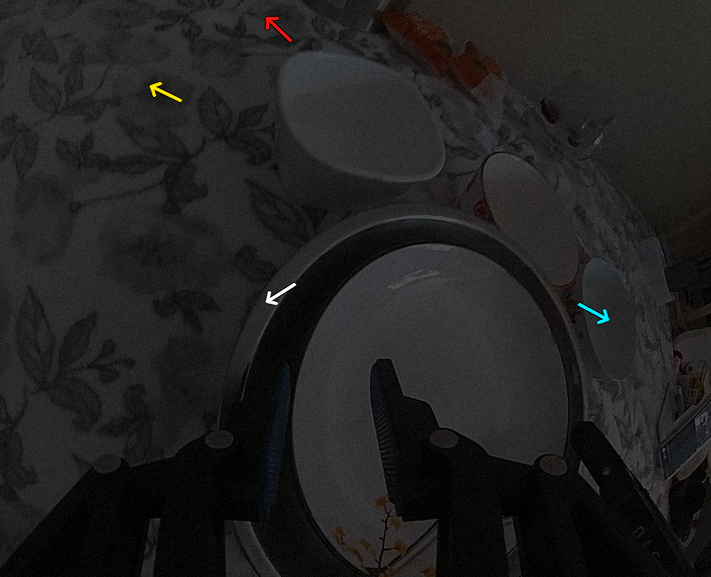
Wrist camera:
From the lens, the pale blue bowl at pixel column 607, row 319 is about 31.1 centimetres away.
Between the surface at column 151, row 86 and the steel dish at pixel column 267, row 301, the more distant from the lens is the surface at column 151, row 86.
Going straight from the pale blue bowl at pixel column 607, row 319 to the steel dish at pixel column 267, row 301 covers 33.8 centimetres.
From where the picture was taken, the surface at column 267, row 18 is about 29.4 centimetres away.
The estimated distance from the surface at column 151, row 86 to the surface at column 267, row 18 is 16.0 centimetres.
